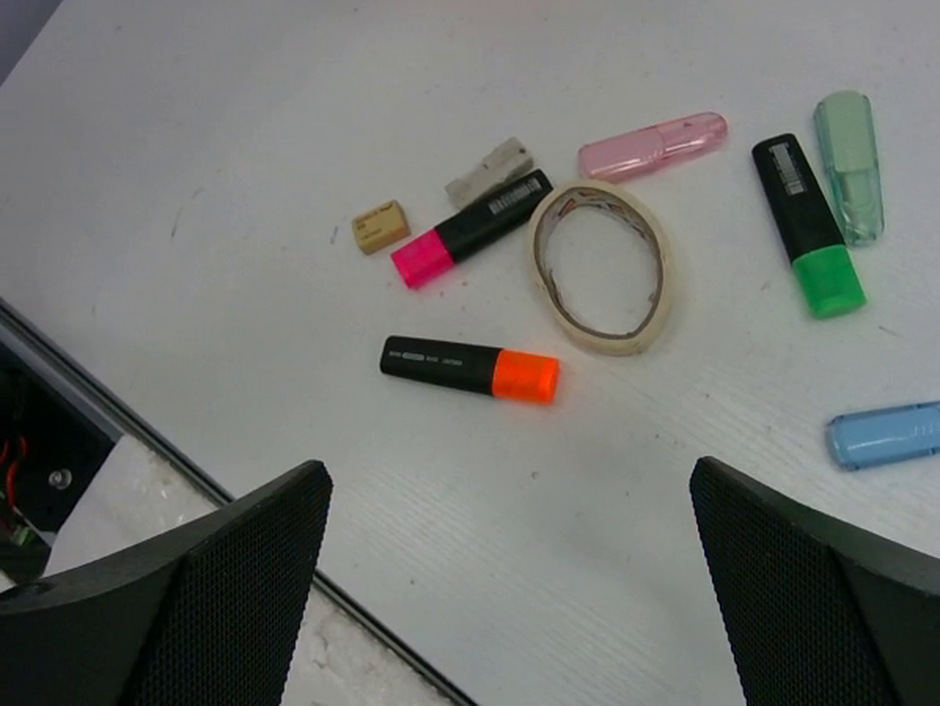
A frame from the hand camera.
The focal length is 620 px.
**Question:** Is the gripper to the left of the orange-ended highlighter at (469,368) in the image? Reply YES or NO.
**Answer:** NO

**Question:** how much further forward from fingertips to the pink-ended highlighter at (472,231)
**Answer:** roughly 22.2cm

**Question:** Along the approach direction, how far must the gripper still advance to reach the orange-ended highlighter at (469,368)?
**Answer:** roughly 14.6cm

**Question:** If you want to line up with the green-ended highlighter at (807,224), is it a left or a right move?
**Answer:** right

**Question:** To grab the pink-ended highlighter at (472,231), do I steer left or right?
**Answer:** left

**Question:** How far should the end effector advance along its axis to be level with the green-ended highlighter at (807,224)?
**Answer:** roughly 18.5cm

